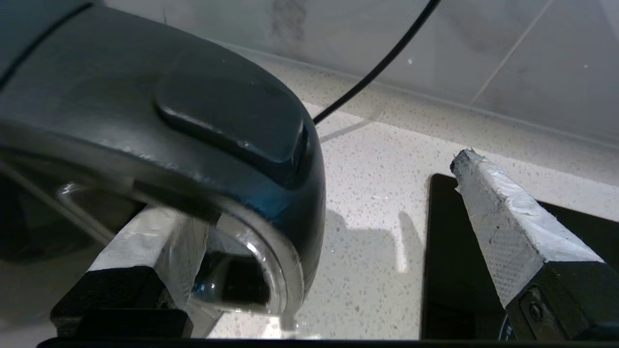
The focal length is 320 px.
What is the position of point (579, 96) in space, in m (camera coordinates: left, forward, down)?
(-0.272, 0.316, -0.085)

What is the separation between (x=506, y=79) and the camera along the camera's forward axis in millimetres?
319

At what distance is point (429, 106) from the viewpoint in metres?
0.362

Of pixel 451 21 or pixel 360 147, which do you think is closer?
pixel 451 21

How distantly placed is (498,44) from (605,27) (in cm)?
7.7

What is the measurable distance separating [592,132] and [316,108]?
1.017 ft

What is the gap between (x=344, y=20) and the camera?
0.991 feet

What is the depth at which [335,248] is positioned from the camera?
0.300 meters

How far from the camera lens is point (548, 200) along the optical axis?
1.168ft

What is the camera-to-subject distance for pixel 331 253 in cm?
29.7

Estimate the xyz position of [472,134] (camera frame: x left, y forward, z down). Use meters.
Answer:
(-0.191, 0.370, -0.053)

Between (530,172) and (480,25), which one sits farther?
(530,172)

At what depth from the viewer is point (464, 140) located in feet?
1.227

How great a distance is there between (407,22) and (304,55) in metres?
0.112

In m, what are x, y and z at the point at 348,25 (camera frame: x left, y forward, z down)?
(-0.038, 0.307, -0.151)

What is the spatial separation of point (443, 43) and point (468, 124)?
108mm

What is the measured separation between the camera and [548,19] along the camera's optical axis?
0.869 feet

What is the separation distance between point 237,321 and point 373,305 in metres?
0.117

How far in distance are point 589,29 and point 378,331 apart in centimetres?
31.3

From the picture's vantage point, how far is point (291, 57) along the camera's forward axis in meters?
0.359

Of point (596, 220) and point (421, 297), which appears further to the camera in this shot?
point (596, 220)
